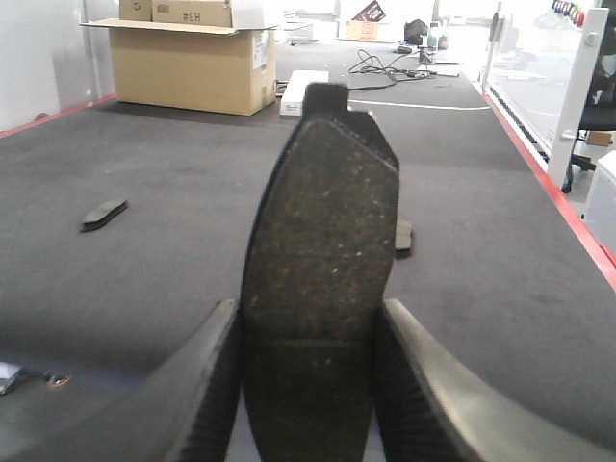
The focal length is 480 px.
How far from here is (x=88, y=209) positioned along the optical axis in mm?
836

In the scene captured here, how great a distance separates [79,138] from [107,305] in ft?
2.454

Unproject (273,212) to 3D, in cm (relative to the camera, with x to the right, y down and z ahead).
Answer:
(-0.7, -0.1, 10.8)

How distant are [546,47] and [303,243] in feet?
4.679

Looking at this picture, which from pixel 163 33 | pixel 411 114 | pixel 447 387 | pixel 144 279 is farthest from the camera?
pixel 411 114

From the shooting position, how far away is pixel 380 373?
112 mm

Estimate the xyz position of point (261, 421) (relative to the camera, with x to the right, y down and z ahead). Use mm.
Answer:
(-11, 52, 120)

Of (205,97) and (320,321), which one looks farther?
(205,97)

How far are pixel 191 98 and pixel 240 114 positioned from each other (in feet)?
0.535

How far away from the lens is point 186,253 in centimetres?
71.0

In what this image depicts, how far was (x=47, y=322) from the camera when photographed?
0.577m

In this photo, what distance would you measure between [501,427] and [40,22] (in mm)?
1593

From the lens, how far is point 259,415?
4.72 inches

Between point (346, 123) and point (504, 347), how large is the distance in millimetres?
514

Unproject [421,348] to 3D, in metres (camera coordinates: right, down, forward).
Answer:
(0.023, 0.027, 0.097)

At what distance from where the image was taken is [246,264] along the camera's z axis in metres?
0.112

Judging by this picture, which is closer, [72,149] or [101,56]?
[72,149]

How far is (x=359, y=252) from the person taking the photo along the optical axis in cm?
11.1

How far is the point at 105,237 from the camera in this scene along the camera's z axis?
74.7 centimetres

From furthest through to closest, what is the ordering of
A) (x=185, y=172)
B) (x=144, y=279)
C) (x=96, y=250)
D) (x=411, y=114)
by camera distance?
(x=411, y=114) → (x=185, y=172) → (x=96, y=250) → (x=144, y=279)

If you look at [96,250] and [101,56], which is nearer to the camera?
[96,250]

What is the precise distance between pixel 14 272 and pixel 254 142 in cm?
67.5

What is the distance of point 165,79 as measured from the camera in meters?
1.474
